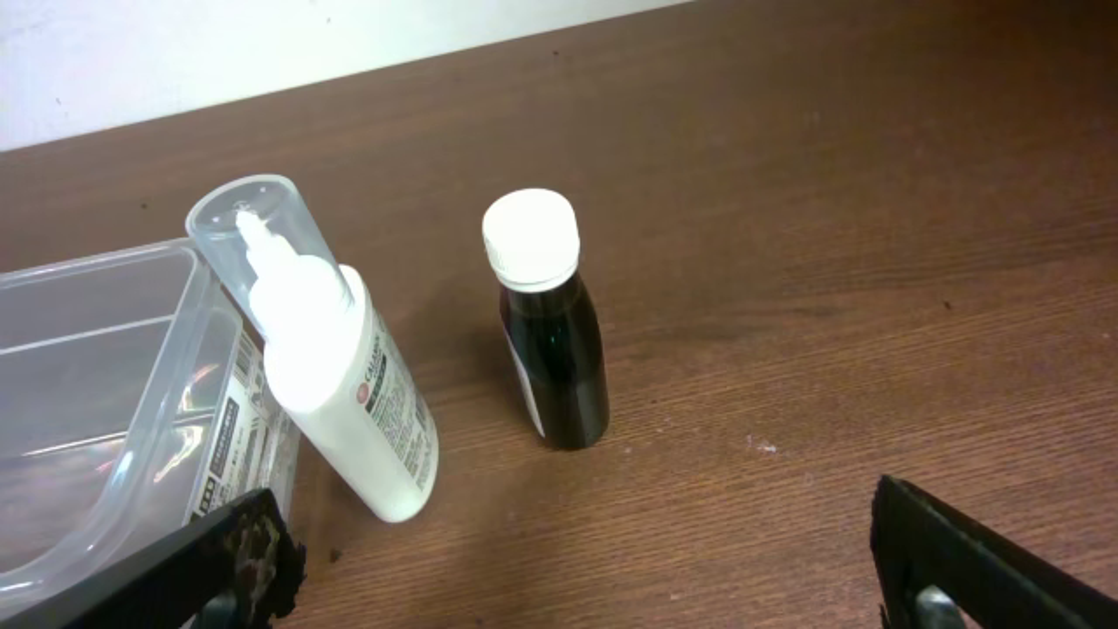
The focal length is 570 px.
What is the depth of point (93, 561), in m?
0.140
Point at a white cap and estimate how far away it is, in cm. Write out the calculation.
Pixel: (530, 228)
Edge pixels: (520, 190), (544, 289)
Apparent span = sqrt((544 - 520)**2 + (289 - 190)**2) = 102 px
Actual span ~ 3.5 cm
Distance = focal length * actual span / apparent span = 570 * 3.5 / 102 = 19.6 cm
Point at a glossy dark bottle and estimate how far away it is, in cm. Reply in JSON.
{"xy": [549, 317], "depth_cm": 19.1}
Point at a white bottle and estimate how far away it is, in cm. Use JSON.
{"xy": [339, 378], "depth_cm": 16.8}
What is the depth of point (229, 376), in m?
0.213
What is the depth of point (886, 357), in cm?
25.8
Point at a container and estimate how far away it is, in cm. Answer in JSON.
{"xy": [145, 427], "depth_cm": 16.2}
